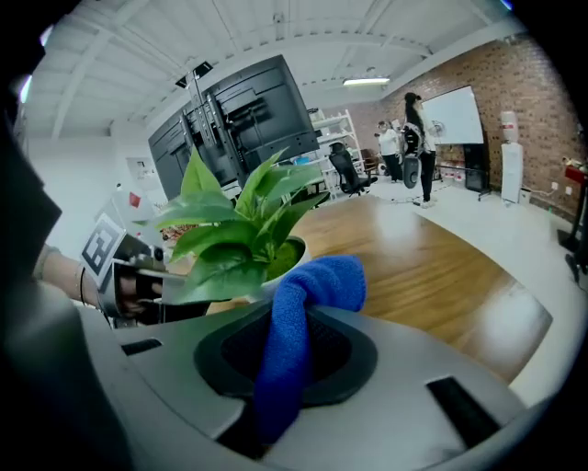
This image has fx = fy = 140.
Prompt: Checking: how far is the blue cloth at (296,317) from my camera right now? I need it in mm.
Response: About 84 millimetres.

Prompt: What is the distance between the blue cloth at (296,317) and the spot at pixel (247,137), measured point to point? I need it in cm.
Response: About 88.7 centimetres.

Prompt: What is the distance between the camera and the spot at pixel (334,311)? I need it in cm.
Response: About 8.3 centimetres.

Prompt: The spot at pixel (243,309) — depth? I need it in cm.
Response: About 8.3 centimetres.

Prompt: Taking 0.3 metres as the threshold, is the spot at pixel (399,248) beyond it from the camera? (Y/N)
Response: N.

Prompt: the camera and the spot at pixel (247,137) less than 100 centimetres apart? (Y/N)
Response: Y.

